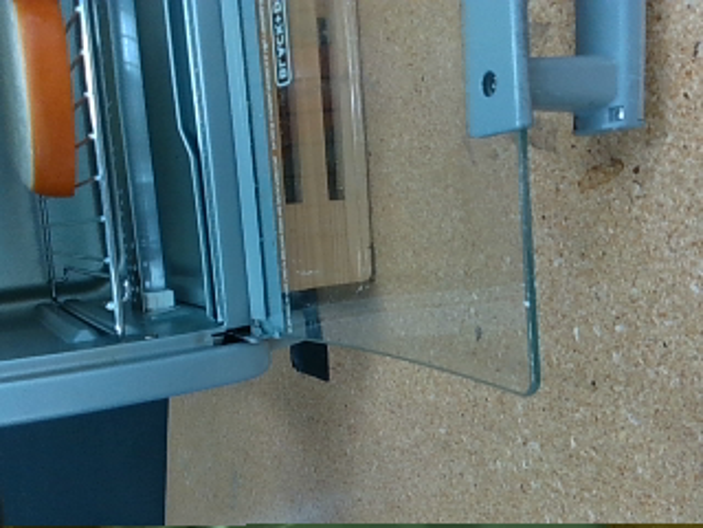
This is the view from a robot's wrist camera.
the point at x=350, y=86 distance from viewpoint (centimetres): 35
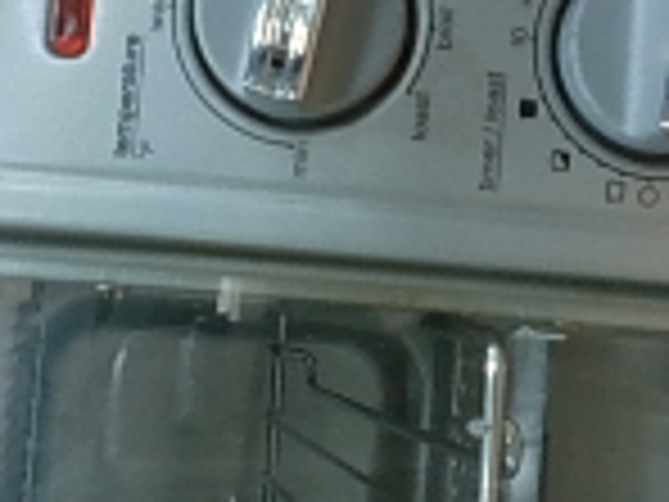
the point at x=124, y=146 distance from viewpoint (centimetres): 23
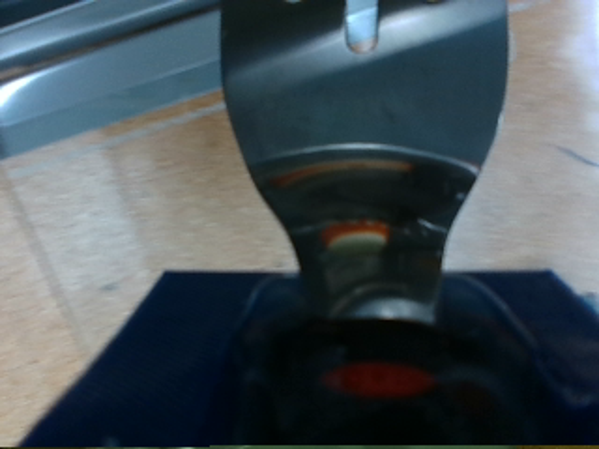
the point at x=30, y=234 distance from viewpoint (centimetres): 25
